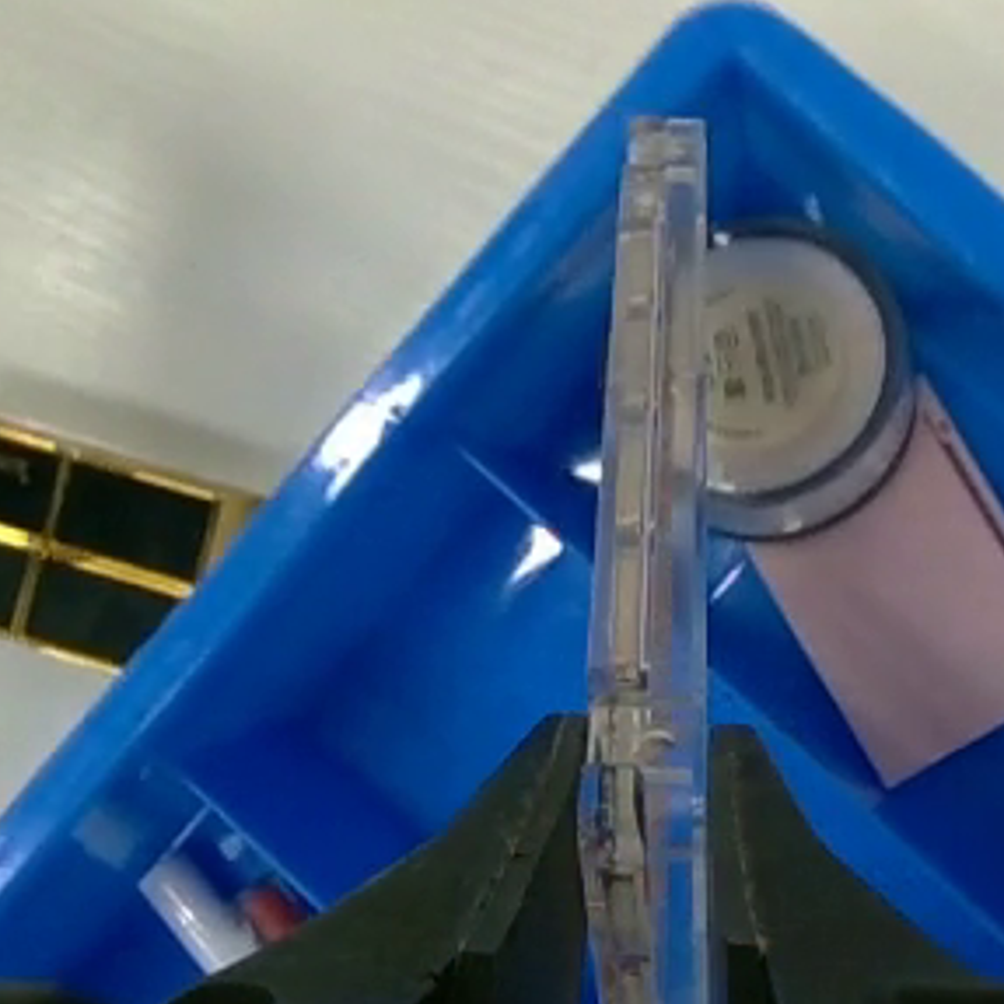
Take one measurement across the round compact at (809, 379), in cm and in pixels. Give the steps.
Physical size ≈ 5.9 cm
Opposite edges: (807, 224), (812, 528)
Size in pixels = √((812 - 807)² + (528 - 224)²) = 304 px
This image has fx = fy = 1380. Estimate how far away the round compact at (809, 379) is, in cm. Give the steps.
Depth = focal length · physical size / size in pixels = 1380 · 5.9 / 304 = 26.8 cm
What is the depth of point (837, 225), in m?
0.259
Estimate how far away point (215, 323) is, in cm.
31.5
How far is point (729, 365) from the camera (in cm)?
26.8
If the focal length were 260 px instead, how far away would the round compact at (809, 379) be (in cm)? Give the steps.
Depth = focal length · physical size / size in pixels = 260 · 5.9 / 304 = 5.0 cm
